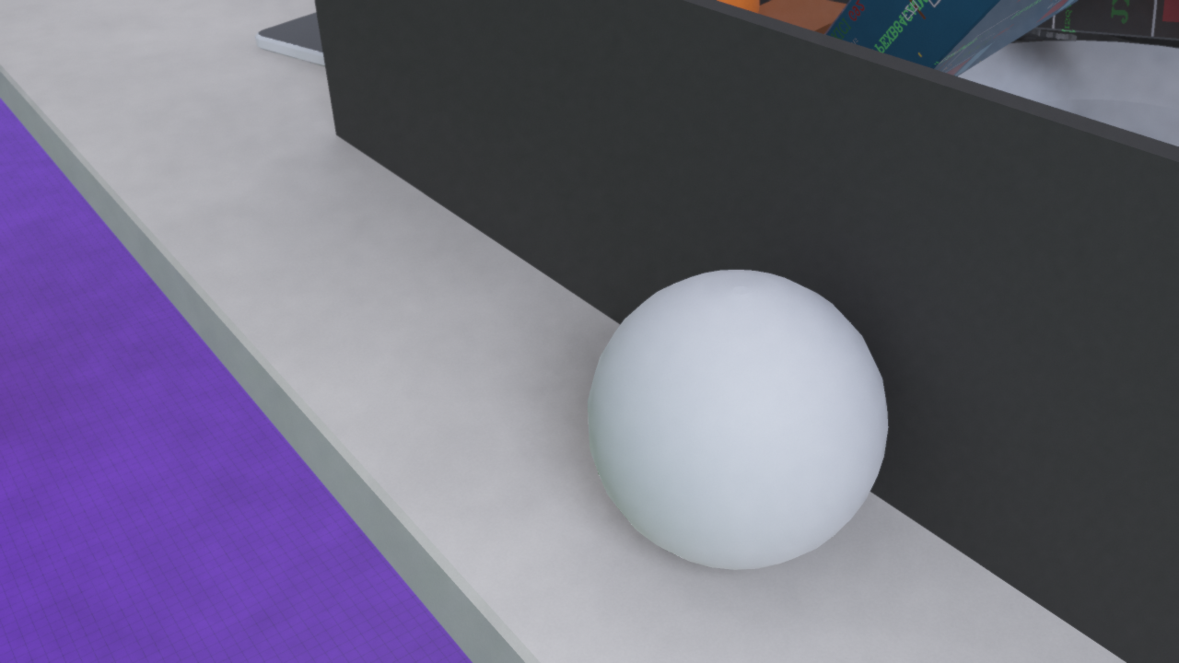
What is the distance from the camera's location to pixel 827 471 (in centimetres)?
25.4

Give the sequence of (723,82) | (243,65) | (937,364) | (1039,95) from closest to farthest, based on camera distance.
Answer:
(937,364)
(723,82)
(1039,95)
(243,65)

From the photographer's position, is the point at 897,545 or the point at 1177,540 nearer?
the point at 1177,540

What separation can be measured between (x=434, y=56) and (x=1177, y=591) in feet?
1.033

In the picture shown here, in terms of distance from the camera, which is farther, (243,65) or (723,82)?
(243,65)

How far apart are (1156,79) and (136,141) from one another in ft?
1.616

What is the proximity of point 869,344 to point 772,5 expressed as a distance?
1.030 ft

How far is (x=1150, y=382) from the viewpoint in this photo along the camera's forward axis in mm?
232

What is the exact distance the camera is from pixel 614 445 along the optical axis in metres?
0.265

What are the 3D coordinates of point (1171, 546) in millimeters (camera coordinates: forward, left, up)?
(242, -125, -46)

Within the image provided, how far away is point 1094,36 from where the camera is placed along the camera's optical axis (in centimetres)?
62.8

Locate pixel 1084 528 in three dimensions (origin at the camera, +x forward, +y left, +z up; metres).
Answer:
(0.259, -0.114, -0.045)

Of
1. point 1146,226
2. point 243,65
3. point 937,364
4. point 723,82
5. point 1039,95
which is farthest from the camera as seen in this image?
point 243,65

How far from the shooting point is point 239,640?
1112mm

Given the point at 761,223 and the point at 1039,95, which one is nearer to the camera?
the point at 761,223

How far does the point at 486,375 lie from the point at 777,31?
149mm

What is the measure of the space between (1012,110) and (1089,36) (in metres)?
0.451

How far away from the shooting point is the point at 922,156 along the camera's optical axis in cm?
26.0

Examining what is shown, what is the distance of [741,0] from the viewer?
0.495 m

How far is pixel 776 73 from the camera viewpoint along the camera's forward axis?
11.39 inches

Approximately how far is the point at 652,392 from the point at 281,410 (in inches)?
6.82

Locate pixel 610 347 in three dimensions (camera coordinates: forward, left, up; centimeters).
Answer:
(27.6, -0.5, -0.4)

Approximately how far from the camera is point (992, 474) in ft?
0.908
